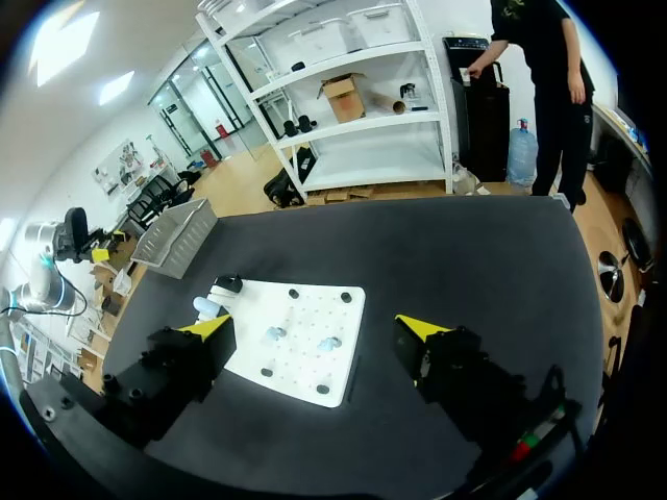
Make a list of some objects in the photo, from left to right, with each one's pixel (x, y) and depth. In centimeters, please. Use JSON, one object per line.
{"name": "black office chair", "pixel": [143, 213], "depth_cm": 261.3}
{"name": "black office chair", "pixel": [164, 195], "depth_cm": 264.0}
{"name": "gray plastic basket", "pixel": [169, 246], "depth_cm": 45.2}
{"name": "light blue plastic peg", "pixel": [203, 305], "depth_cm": 30.2}
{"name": "black backpack", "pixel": [280, 190], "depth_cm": 180.0}
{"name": "white pegboard", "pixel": [296, 341], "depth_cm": 27.0}
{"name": "brown cardboard box", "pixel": [342, 94], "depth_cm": 106.2}
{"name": "brown cardboard box", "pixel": [343, 194], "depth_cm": 165.0}
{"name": "white shelving unit", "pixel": [380, 147], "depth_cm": 170.7}
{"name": "cardboard tube", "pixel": [397, 106], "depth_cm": 105.0}

